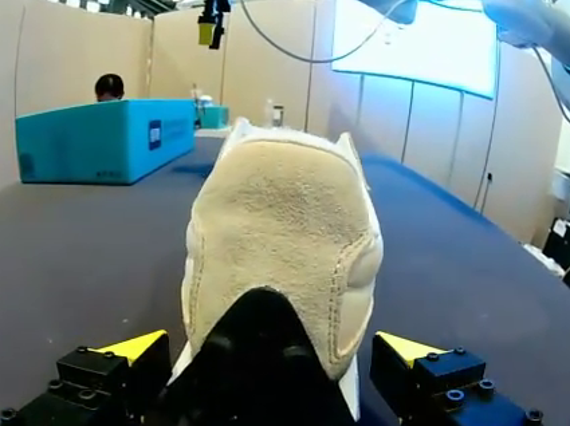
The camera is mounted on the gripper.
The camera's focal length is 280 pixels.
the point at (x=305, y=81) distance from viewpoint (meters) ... 2.11
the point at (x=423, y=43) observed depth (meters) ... 1.33
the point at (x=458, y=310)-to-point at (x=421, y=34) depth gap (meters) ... 1.11
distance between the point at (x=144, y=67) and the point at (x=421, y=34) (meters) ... 2.55
